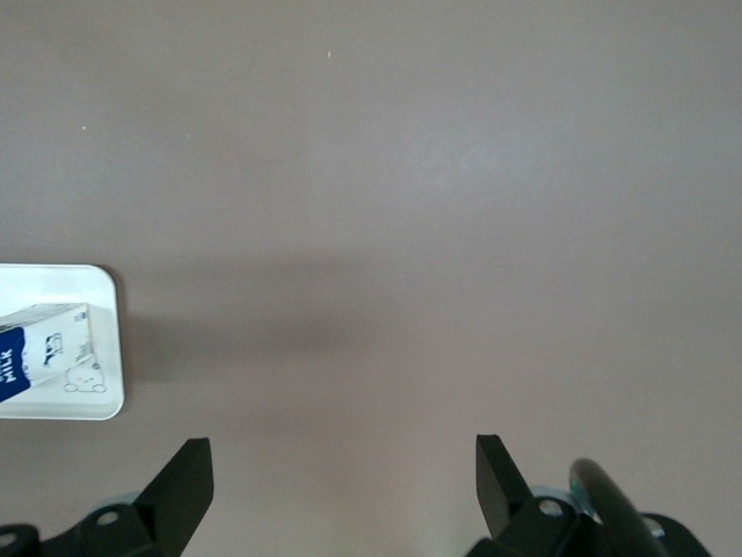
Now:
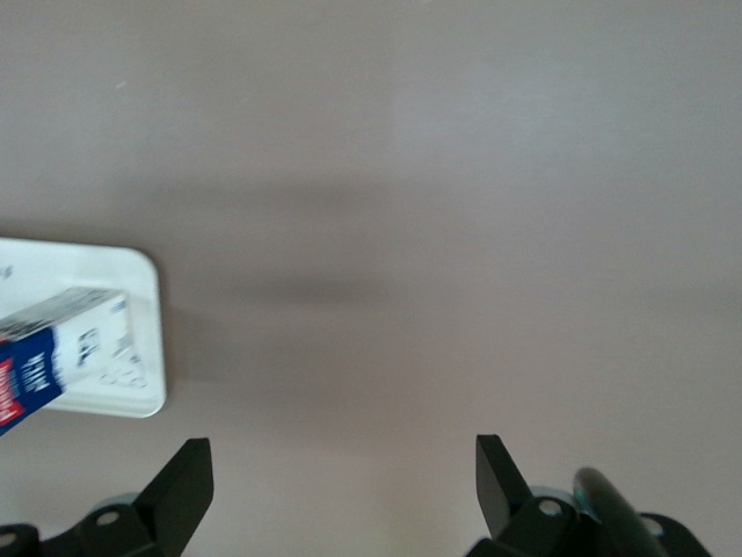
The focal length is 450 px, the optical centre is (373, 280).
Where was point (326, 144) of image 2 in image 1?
[257, 168]
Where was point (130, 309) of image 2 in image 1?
[91, 319]
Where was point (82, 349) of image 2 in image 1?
[47, 350]
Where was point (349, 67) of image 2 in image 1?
[272, 107]
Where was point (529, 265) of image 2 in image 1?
[430, 258]
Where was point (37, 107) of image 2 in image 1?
[10, 148]
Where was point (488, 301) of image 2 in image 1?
[400, 291]
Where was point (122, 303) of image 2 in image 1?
[83, 314]
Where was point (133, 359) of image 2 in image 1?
[94, 366]
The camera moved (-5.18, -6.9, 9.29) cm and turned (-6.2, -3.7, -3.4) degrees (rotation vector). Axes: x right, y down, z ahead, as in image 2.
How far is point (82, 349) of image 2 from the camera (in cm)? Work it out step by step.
In image 1: (47, 350)
Lens distortion: small
Without the rotation = (47, 350) rotated by (6.2, 3.7, 3.4) degrees = (90, 281)
Disparity in y = 281 − 349 = -68 px
Pixels from centre = 281 − 280 = 1 px
Depth = (focal length × move down − pixels from centre × move ahead) / disparity = (450 × (-6.9) − 1 × 9.29) / (-68) = (-3105 − 9.29) / (-68) = -3114.29 / (-68) = 45.8 cm
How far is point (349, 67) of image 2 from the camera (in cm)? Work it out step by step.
In image 1: (272, 107)
Lens distortion: small
Without the rotation = (272, 107) rotated by (6.2, 3.7, 3.4) degrees = (310, 46)
Disparity in x = 310 − 349 = -39 px
Pixels from centre = 310 − 373 = -63 px
Depth = (focal length × move right − pixels from centre × move ahead) / disparity = (450 × (-5.18) − (-63) × 9.29) / (-39) = (-2331 − (-585.27)) / (-39) = -1745.73 / (-39) = 44.8 cm
